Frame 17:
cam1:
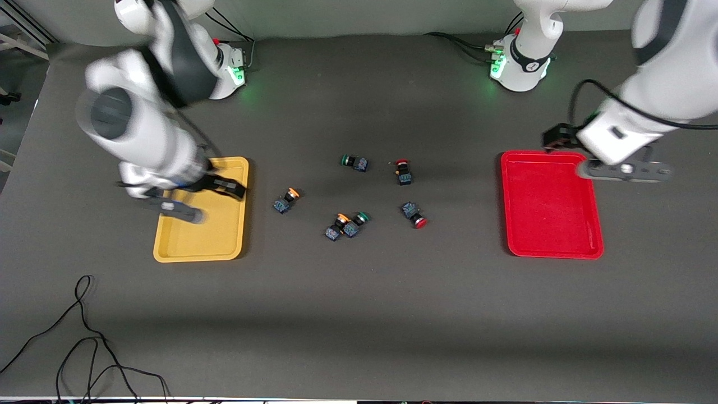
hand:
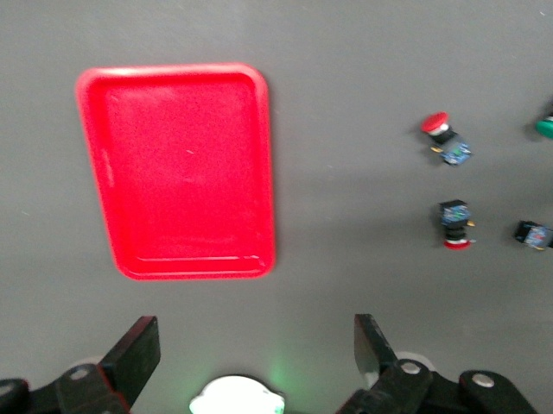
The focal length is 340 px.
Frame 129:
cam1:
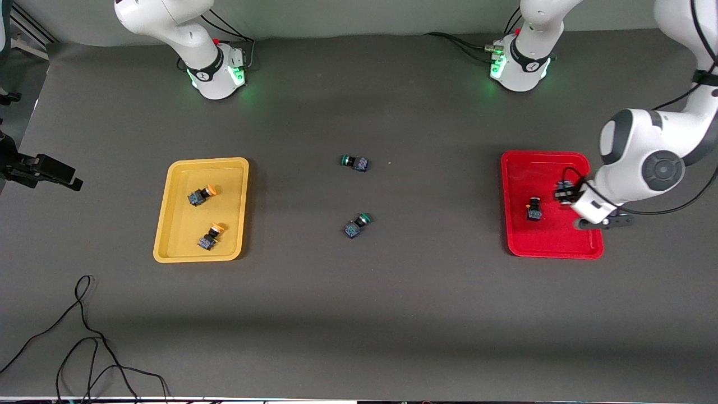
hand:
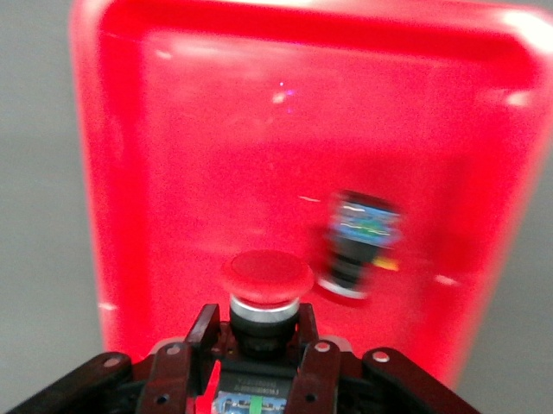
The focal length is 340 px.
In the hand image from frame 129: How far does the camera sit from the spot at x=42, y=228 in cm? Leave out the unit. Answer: 25.1
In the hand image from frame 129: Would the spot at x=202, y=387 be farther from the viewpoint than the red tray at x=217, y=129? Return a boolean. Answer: False
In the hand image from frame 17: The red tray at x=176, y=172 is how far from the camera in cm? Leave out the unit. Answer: 52.6
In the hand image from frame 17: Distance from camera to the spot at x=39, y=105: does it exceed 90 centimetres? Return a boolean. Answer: False
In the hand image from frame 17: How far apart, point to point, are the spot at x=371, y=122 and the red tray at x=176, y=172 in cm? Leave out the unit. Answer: 30.9
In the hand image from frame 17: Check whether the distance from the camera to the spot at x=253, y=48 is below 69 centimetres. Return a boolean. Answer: True
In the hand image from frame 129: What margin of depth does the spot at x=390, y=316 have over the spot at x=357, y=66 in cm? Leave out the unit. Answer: 6.0
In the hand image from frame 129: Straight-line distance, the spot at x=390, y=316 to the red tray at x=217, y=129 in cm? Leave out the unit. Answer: 19.2
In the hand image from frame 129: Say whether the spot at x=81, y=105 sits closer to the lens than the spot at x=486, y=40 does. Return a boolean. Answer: False
